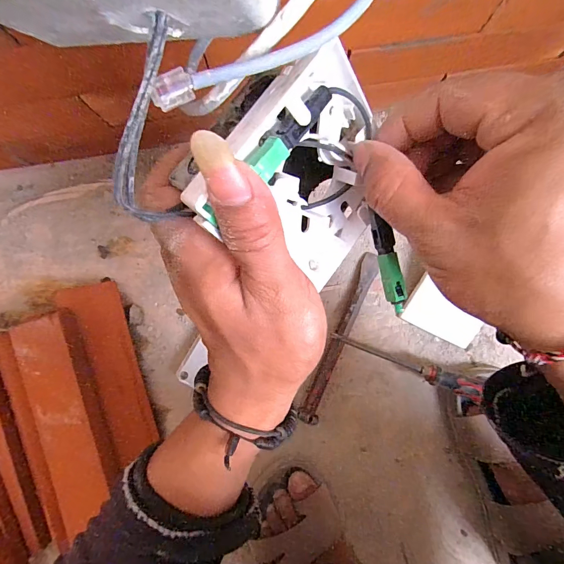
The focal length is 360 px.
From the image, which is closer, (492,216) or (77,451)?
(492,216)

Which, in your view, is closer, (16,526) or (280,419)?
(280,419)

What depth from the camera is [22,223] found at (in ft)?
1.363

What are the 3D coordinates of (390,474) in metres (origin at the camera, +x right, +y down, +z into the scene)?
(0.128, 0.228, 0.427)

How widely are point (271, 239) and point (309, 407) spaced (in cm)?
31.2

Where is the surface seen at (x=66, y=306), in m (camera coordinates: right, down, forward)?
(-0.216, 0.024, 0.360)

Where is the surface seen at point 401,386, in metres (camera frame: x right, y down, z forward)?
(0.141, 0.123, 0.425)

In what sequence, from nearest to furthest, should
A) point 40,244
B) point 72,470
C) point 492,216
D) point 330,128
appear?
point 492,216, point 330,128, point 72,470, point 40,244

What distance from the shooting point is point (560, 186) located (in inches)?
4.43

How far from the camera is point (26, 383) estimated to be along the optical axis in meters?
0.363

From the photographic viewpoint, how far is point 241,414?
173mm

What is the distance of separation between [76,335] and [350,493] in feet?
1.152

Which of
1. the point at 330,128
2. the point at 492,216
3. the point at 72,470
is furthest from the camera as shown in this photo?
the point at 72,470

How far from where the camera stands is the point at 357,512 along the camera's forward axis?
421 mm

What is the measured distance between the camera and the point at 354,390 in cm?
42.6

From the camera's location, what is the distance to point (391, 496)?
42.7cm

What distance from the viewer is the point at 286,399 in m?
0.176

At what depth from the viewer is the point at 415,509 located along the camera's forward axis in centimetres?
42.6

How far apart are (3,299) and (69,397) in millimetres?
162

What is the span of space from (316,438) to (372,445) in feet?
0.225

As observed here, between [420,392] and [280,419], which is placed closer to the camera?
[280,419]

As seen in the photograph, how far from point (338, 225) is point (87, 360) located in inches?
11.95

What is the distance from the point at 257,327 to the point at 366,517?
0.392m
